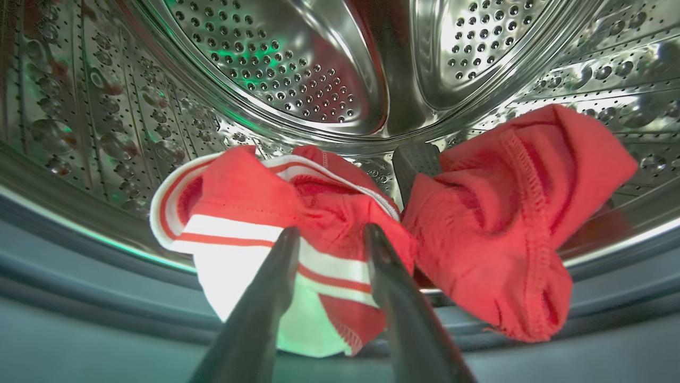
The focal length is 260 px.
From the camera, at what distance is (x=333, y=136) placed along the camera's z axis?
1.144 feet

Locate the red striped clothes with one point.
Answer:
(239, 186)

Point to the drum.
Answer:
[298, 68]
